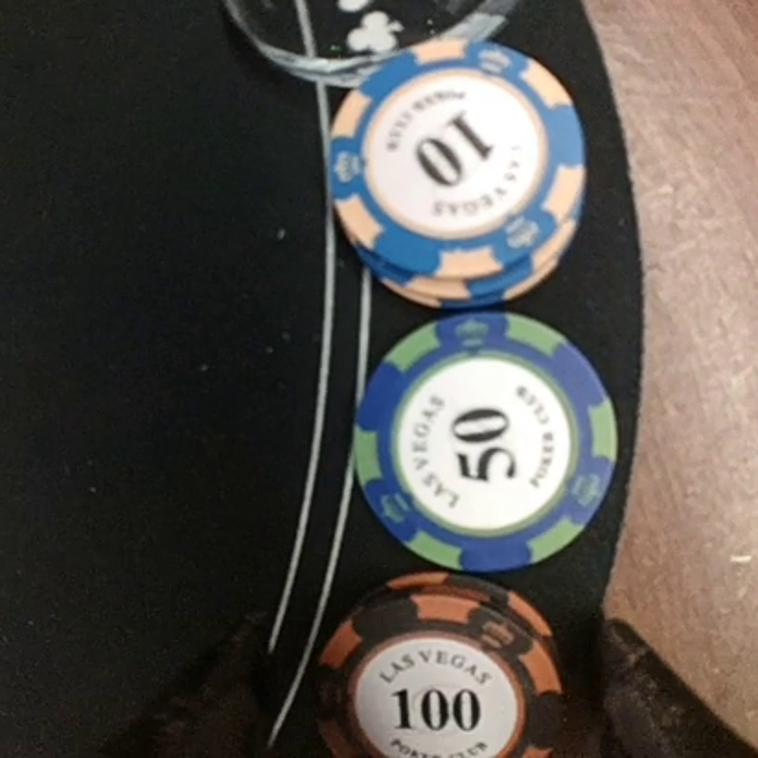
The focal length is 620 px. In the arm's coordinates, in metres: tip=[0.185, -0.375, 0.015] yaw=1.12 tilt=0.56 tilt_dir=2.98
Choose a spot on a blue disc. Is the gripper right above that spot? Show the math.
Blue disc: at (486, 440)
Where the gripper would land: (430, 656)
Error right in the picture ≈ 0.009 m
Error up in the picture ≈ 0.037 m
Picture right, in the arm's axes = (cos(yaw), sin(yaw)) = (cos(1.12), sin(1.12)) = (0.436, 0.900)
Picture up, in the arm's axes = (-sin(yaw), cos(yaw)) = (-0.900, 0.436)
Move = error right × picture right + error up × picture up = 0.009 × (0.436, 0.900) + 0.037 × (-0.900, 0.436) = (-0.029, 0.024) m
Target = tip + move = (0.185, -0.375) + (-0.029, 0.024) = (0.156, -0.351) m
Distance to move = √((-0.029)² + 0.024²) = 0.038 m
Lined up (within 0.02 m)? 0.038 ≥ 0.02, so no
